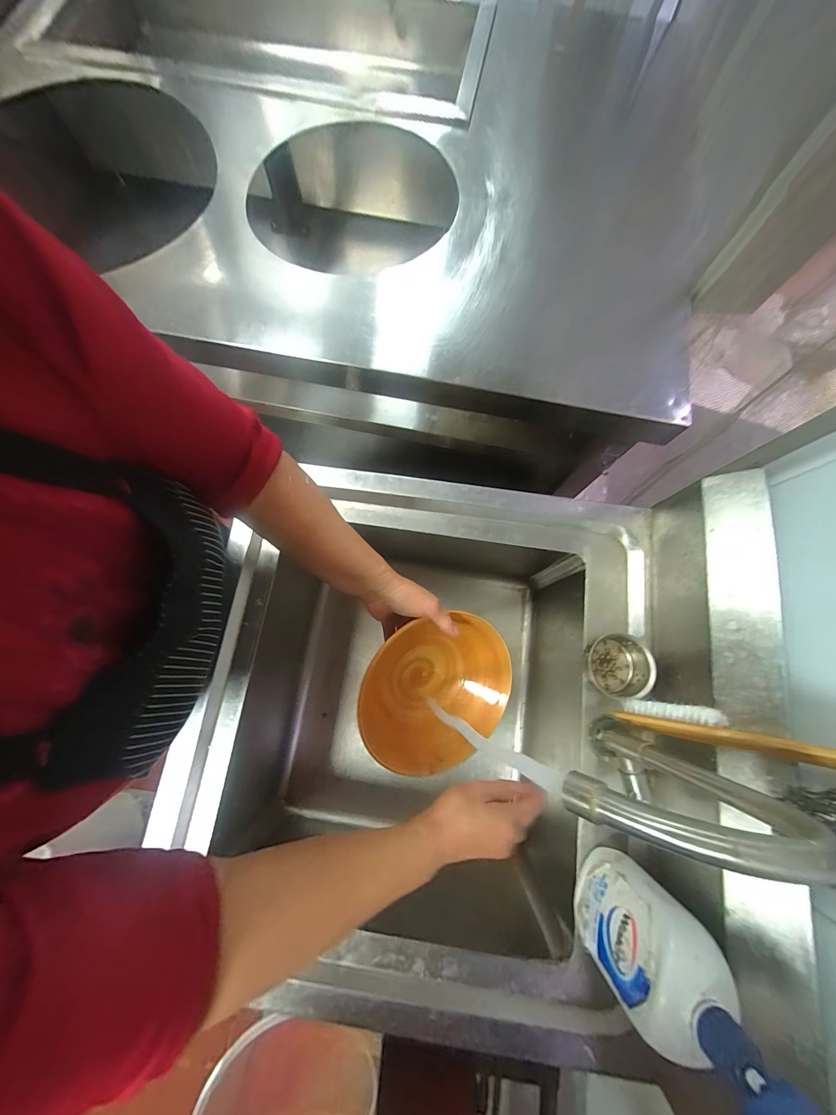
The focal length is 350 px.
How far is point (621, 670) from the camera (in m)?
0.39
